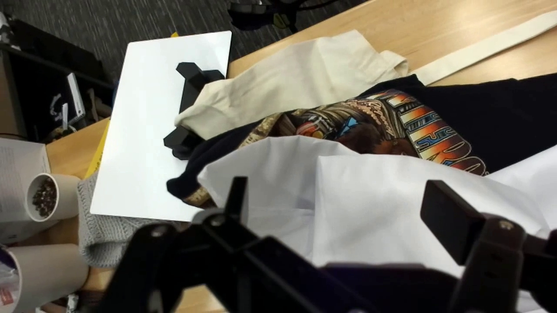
What is the distance between the white board seen at x=148, y=122 and the surface at x=34, y=170, measured point to point? Answer in a sentence.

Measured point to point, the white board seen at x=148, y=122 and the surface at x=34, y=170 are 25.0 centimeters apart.

What's nearer the camera in this picture, the white board seen at x=148, y=122 or the black textile seen at x=513, y=109? Answer in a sentence.

Of the white board seen at x=148, y=122 and the black textile seen at x=513, y=109, the camera is closer to the black textile.

Given the surface at x=62, y=27 and the surface at x=110, y=288, return the one closer to the camera. Answer in a sentence.

From the camera's viewpoint, the closer of the surface at x=62, y=27 and the surface at x=110, y=288 is the surface at x=110, y=288.

Find the distance between the surface at x=118, y=54 and the camera. Answer in a sentence.

The depth at the surface at x=118, y=54 is 195.5 centimeters.

So how far away from us is the surface at x=196, y=108 in this picture? Answer in a sentence.

The depth at the surface at x=196, y=108 is 38.1 centimeters.

What's the camera's distance to the surface at x=39, y=153? Answer in a sentence.

The estimated depth of the surface at x=39, y=153 from the camera is 59.3 centimeters.

Depth of the surface at x=34, y=170 minus depth of the surface at x=384, y=102? Answer in a sentence.

The range offset of the surface at x=34, y=170 beyond the surface at x=384, y=102 is 25.8 centimeters.

